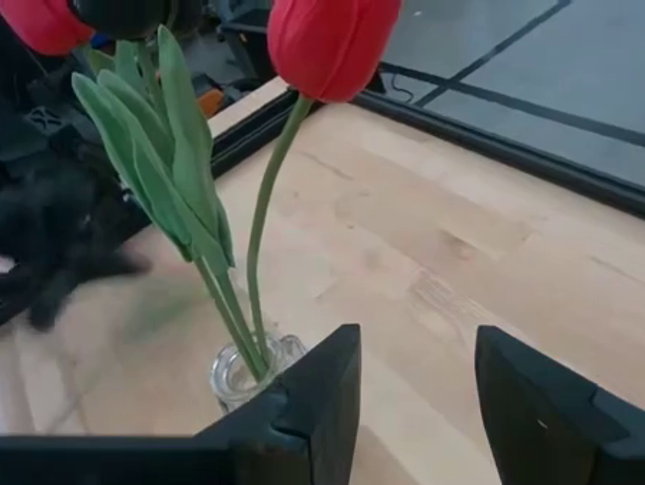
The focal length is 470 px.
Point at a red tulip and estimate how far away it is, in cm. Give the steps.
Location: (328, 35)
Edge pixels: (270, 50), (383, 50)
Apparent size = 383 − 270 = 113 px
Real size ≈ 3.3 cm
Depth = focal length × real size / apparent size = 470 × 3.3 / 113 = 13.7 cm
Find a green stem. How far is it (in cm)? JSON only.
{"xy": [240, 337], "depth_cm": 26.0}
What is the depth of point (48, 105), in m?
0.51
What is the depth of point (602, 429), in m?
0.06
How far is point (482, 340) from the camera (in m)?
0.10
